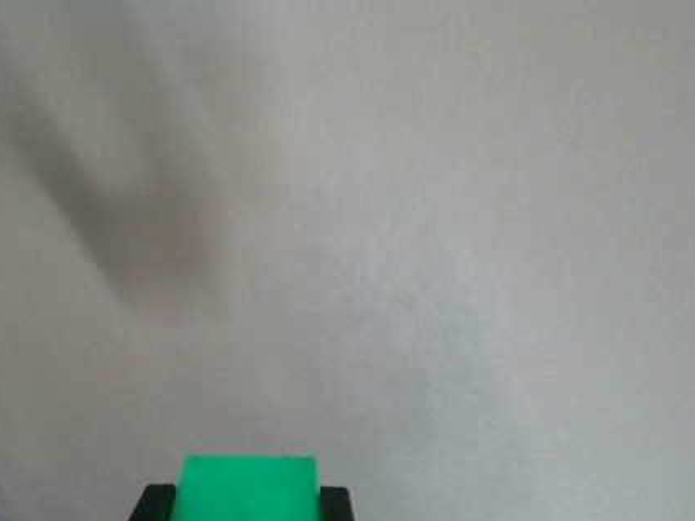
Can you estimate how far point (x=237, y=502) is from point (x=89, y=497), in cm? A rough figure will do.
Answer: about 16 centimetres
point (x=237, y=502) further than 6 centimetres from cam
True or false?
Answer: true
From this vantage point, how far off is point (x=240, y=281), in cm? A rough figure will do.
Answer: about 24 centimetres
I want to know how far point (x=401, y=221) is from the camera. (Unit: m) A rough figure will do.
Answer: about 0.24 metres
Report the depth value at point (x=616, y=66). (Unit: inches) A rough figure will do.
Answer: about 9 inches
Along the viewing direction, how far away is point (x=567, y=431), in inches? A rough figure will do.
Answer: about 11 inches
